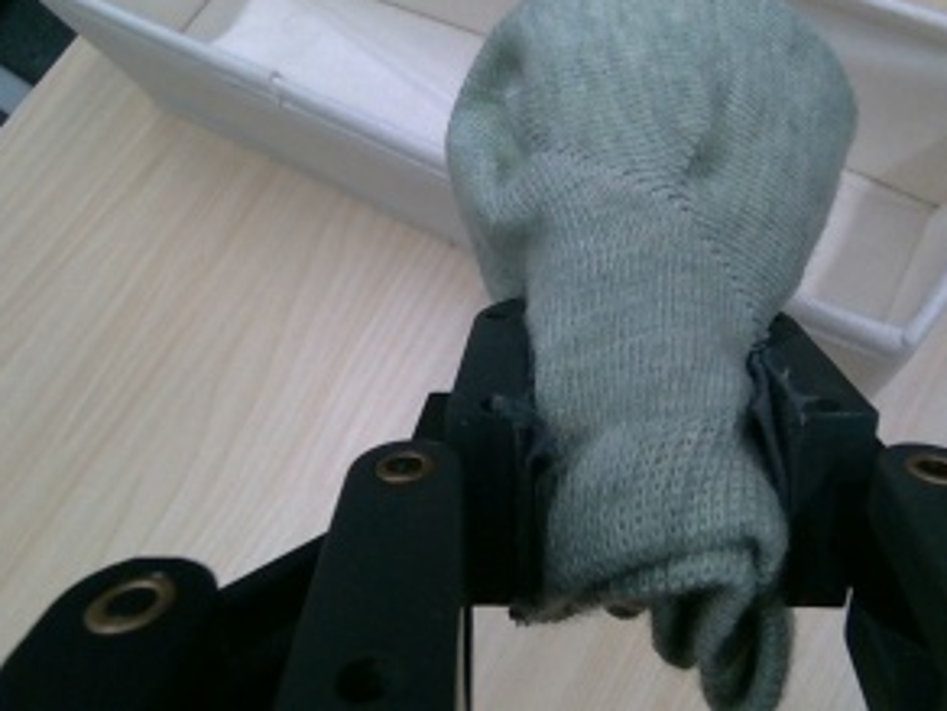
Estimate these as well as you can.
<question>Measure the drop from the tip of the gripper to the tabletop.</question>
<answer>174mm</answer>
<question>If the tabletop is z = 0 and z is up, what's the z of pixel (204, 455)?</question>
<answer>0mm</answer>
